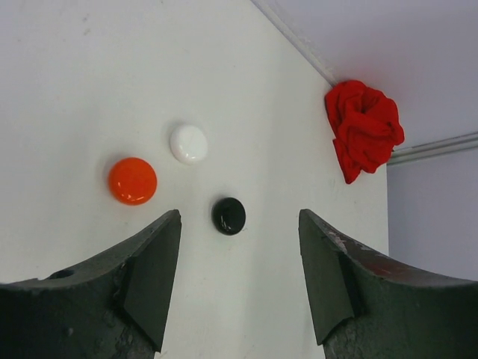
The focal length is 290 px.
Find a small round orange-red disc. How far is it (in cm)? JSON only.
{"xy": [133, 180], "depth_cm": 28.8}
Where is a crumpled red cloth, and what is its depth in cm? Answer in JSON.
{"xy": [364, 129], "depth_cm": 58.4}
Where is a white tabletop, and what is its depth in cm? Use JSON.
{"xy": [75, 90], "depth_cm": 28.2}
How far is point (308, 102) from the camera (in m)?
0.58
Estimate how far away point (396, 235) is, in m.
0.79
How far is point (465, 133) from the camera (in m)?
0.74
